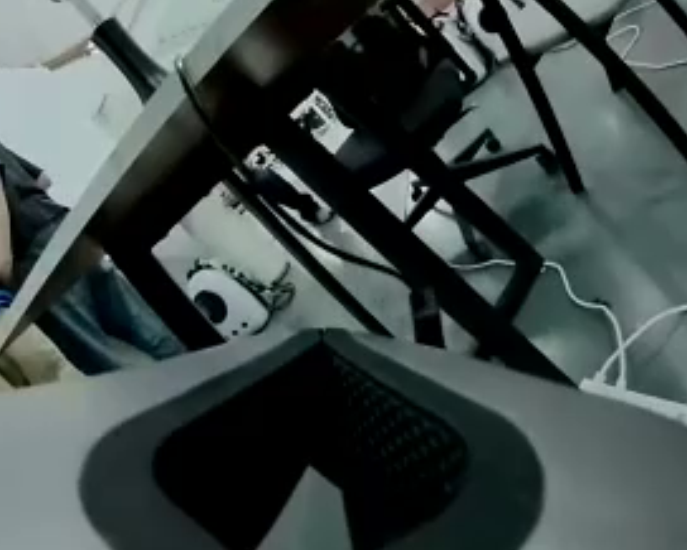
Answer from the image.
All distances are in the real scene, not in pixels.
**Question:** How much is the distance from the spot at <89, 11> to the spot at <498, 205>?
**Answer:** 121.4 cm.

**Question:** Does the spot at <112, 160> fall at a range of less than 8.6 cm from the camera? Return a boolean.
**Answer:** False

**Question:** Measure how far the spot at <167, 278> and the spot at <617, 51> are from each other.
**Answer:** 162.8 cm.

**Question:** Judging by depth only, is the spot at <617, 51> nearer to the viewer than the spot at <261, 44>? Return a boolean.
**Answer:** False

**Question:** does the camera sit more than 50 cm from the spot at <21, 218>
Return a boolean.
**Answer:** True

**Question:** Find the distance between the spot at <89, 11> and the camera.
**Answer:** 27.1 cm.

